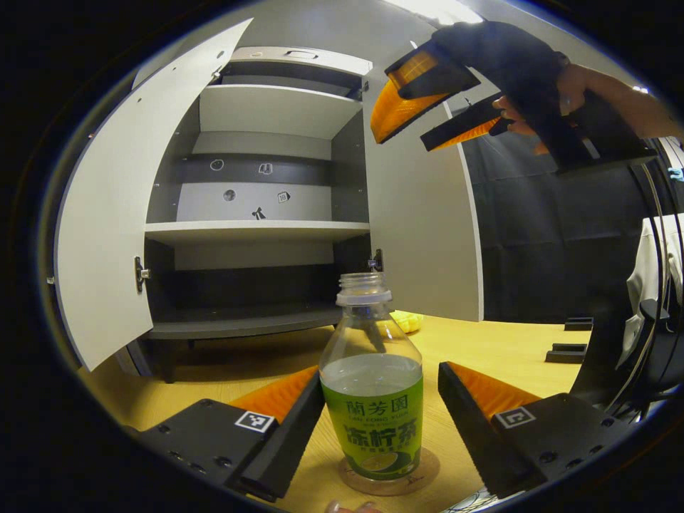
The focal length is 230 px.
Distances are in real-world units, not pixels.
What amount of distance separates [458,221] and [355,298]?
0.753 feet

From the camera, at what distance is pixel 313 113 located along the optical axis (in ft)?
1.900

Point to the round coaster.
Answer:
[424,474]

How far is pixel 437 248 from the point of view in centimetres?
31.3

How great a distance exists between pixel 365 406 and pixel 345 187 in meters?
0.616

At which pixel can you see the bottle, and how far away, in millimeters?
(373,388), 95 millimeters

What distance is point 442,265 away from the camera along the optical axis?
305 mm

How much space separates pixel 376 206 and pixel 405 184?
0.319ft

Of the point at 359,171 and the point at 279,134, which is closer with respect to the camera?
the point at 359,171

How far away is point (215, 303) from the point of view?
0.573 meters

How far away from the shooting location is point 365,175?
51.4 cm

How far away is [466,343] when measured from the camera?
1.425 ft

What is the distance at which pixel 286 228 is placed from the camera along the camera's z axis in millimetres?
413

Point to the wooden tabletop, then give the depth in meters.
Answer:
(494, 349), 0.366 meters

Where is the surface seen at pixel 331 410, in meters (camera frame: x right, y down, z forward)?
(-0.011, 0.101, 0.105)

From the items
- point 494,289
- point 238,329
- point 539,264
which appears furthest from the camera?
point 494,289

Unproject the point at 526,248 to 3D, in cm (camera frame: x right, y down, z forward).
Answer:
(77.8, -4.4, 73.5)

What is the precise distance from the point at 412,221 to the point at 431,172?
0.316ft

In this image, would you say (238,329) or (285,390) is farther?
(238,329)

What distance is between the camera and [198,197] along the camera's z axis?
1.871 ft
